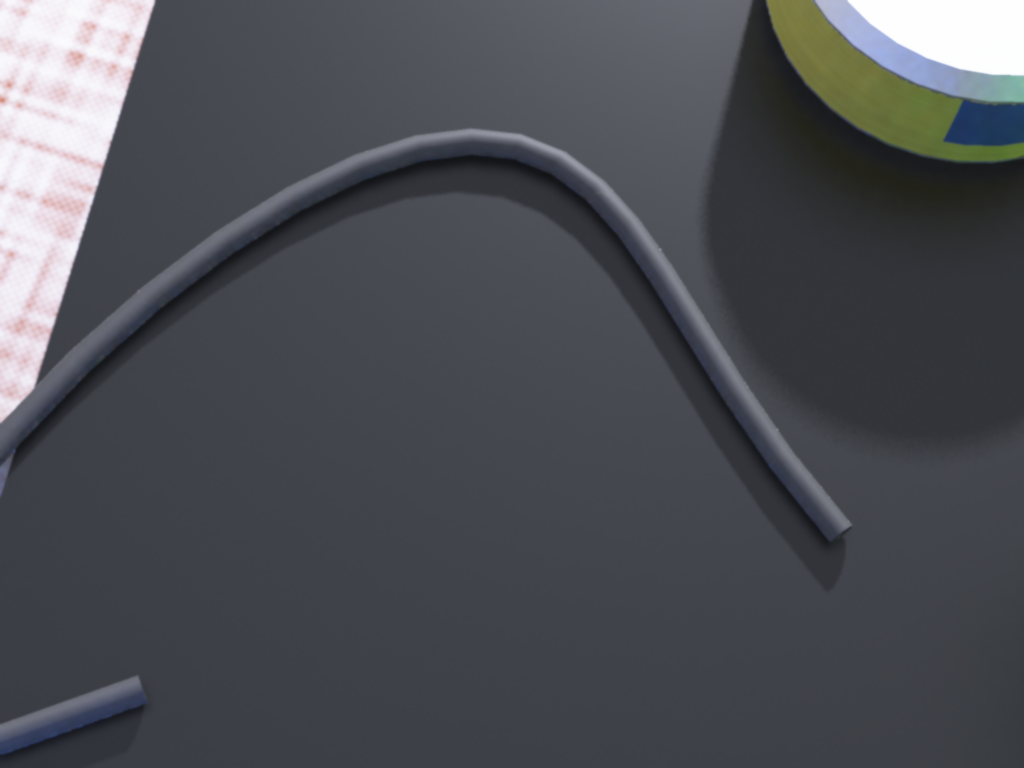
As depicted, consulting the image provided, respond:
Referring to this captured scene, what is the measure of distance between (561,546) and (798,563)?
0.154 ft

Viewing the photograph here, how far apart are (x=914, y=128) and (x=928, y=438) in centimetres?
6.5

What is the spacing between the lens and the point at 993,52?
1.517 feet

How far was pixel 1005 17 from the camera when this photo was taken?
465 millimetres

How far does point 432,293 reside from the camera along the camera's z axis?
47.5 centimetres

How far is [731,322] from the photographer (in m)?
0.48

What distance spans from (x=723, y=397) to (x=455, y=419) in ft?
0.18

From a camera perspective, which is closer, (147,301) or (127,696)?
(127,696)

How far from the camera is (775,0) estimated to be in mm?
491

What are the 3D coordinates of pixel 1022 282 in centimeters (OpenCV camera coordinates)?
(10.7, -2.1, 48.3)

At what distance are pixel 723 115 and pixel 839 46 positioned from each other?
0.110 ft

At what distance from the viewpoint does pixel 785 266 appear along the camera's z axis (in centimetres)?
48.1

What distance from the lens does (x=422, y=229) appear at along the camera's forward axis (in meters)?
0.48

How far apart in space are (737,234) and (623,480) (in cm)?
6.0

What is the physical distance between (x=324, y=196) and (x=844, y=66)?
0.11 m

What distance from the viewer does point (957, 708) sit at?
1.473 feet

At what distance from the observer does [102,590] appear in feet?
1.47

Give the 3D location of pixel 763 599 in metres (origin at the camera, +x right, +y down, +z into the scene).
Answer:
(0.049, 0.042, 0.455)

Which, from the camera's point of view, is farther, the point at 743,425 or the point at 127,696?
the point at 743,425

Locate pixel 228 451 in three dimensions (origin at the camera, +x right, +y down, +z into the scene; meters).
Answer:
(-0.056, 0.013, 0.460)
